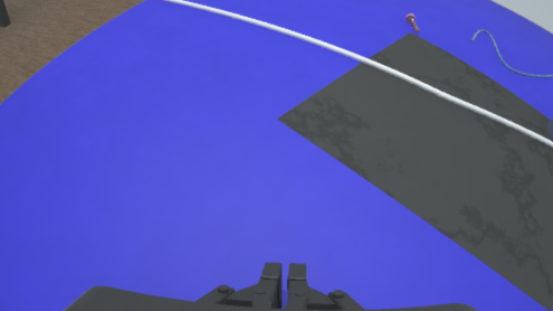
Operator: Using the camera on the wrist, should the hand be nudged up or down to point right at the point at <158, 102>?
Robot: Up, in the camera frame.
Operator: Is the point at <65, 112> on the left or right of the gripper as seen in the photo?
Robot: Going by the photo, left.
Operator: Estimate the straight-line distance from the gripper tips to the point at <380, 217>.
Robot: It measures 7.7 centimeters.
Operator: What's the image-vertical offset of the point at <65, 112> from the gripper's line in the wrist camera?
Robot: That's 9.3 centimeters up, gripper frame.
